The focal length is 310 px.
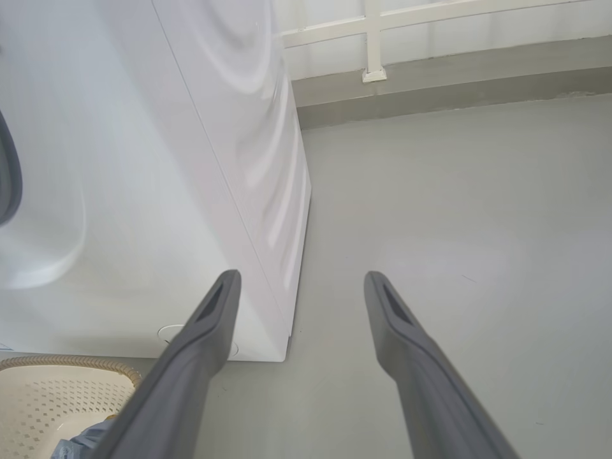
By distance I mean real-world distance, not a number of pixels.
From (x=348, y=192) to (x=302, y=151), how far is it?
136 millimetres

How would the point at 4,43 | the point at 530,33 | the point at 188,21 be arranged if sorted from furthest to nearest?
the point at 530,33 > the point at 188,21 > the point at 4,43

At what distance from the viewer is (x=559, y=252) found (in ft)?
1.622

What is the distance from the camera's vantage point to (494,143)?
2.435 feet

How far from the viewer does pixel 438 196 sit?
0.649 meters

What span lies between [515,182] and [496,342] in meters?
0.362

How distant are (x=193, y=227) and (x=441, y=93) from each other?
0.860 meters

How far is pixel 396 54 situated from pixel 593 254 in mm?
825

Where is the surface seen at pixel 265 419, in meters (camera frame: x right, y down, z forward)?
(-0.052, 0.247, 0.389)

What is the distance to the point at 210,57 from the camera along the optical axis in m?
0.268

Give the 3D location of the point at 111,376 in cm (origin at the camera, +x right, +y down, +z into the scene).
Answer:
(-23.3, 17.7, 35.6)

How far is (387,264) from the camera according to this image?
543 millimetres

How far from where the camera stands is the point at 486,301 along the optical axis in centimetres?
45.6

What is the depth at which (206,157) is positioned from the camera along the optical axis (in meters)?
0.250

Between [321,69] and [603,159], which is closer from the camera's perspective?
[603,159]

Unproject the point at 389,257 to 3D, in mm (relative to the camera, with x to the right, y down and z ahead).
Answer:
(144, 50, 554)

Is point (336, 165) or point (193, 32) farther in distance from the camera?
point (336, 165)

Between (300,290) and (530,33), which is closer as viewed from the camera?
(300,290)

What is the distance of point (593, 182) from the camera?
1.940 ft

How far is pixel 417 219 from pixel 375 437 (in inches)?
15.33

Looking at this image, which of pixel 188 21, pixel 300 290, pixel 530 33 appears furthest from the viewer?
pixel 530 33

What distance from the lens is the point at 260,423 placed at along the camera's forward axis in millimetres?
387

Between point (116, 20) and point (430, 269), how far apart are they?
0.494 metres
